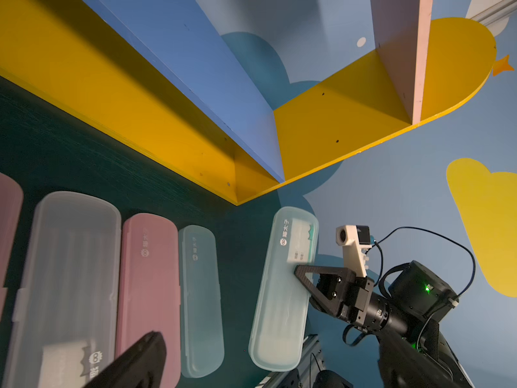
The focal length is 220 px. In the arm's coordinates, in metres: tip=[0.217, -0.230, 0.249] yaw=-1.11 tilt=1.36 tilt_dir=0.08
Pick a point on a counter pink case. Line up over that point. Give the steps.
Counter pink case: at (148, 311)
Going straight down, the gripper lands at: (44, 364)
Gap right in the picture ~ 0.077 m
Gap up in the picture ~ 0.058 m
Picture right, in the arm's axes = (cos(yaw), sin(yaw)) = (cos(-1.11), sin(-1.11)) = (0.445, -0.896)
Picture up, in the arm's axes = (-sin(yaw), cos(yaw)) = (0.896, 0.445)
Move = gap right * picture right + gap up * picture up = 0.077 * (0.445, -0.896) + 0.058 * (0.896, 0.445) = (0.086, -0.043) m
Goal = tip + move = (0.217, -0.230) + (0.086, -0.043) = (0.303, -0.273) m
Distance to move = sqrt(0.086**2 + (-0.043)**2) = 0.096 m
Lined up before moving (within 0.02 m)? 0.096 >= 0.02, so no
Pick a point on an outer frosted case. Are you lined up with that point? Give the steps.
Outer frosted case: at (277, 333)
Going straight down, the gripper lands at: (44, 364)
Gap right in the picture ~ 0.197 m
Gap up in the picture ~ 0.042 m
Picture right, in the arm's axes = (cos(yaw), sin(yaw)) = (cos(-1.11), sin(-1.11)) = (0.445, -0.896)
Picture up, in the arm's axes = (-sin(yaw), cos(yaw)) = (0.896, 0.445)
Move = gap right * picture right + gap up * picture up = 0.197 * (0.445, -0.896) + 0.042 * (0.896, 0.445) = (0.125, -0.158) m
Goal = tip + move = (0.217, -0.230) + (0.125, -0.158) = (0.342, -0.388) m
Distance to move = sqrt(0.125**2 + (-0.158)**2) = 0.201 m
Lined up (within 0.02 m)? 0.201 >= 0.02, so no
